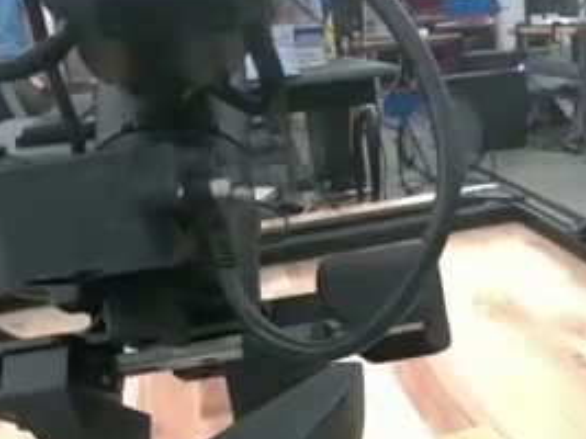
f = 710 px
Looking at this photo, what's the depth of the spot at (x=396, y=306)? The depth is 203 mm.
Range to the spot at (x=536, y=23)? About 4212 mm from the camera.
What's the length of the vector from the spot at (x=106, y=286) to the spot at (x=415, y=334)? Estimated: 105 mm.
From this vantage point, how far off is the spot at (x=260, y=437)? 79 mm.
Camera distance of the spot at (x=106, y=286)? That's 244 mm.
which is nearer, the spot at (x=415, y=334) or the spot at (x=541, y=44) Looks like the spot at (x=415, y=334).
